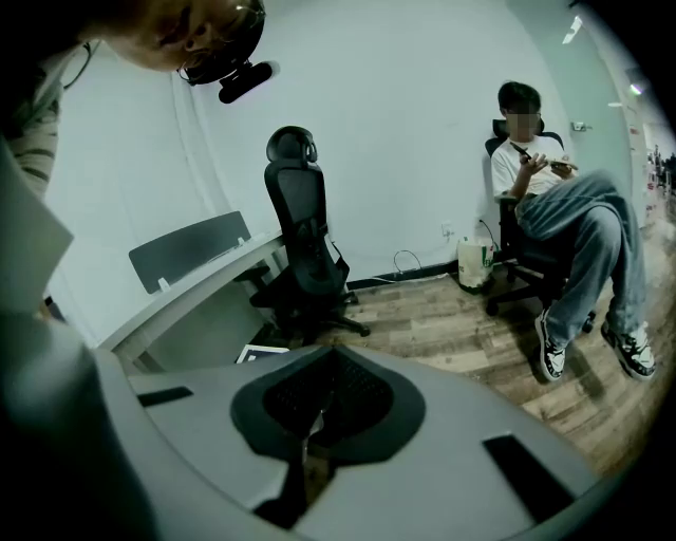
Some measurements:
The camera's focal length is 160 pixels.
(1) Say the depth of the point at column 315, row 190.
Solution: approximately 82.6 cm
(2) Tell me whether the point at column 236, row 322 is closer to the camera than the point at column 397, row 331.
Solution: no
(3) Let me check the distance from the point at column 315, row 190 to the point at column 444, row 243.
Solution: approximately 98.8 cm
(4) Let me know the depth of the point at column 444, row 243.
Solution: approximately 106.6 cm
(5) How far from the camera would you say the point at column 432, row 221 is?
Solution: approximately 101.6 cm
